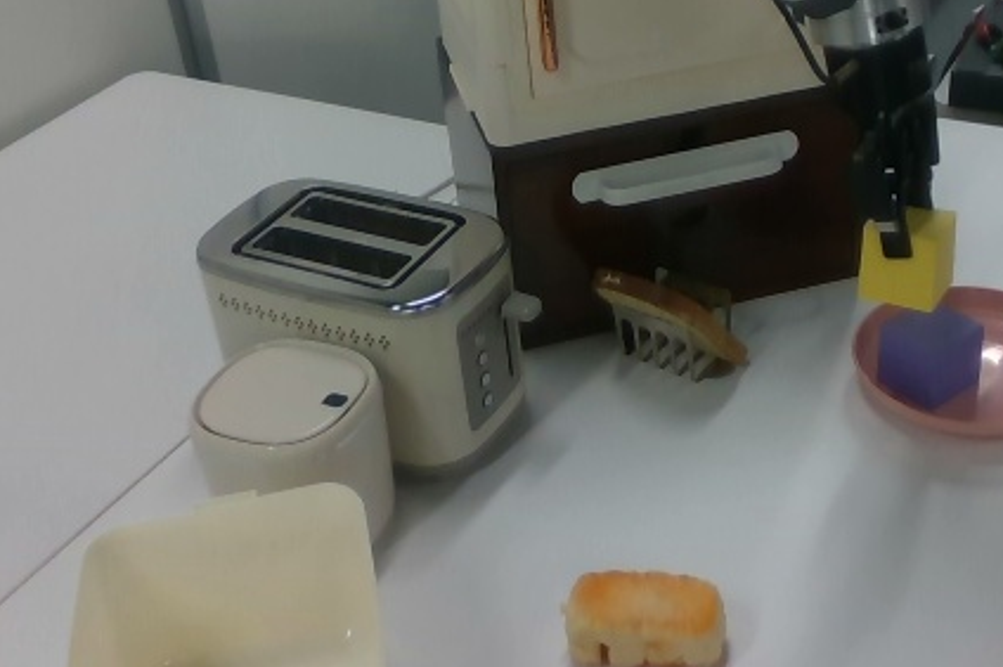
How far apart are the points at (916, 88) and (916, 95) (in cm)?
0.5
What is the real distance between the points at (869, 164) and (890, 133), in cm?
4.0
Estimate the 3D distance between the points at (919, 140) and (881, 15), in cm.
12.9
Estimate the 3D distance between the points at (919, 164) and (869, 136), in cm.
8.0
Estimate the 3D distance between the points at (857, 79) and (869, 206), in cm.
9.9
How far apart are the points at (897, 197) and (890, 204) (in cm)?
2.0
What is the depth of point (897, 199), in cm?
110.5
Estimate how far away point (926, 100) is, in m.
1.156
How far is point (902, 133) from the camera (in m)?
1.096
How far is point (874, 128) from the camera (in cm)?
109.0
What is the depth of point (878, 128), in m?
1.083
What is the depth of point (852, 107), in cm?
109.0
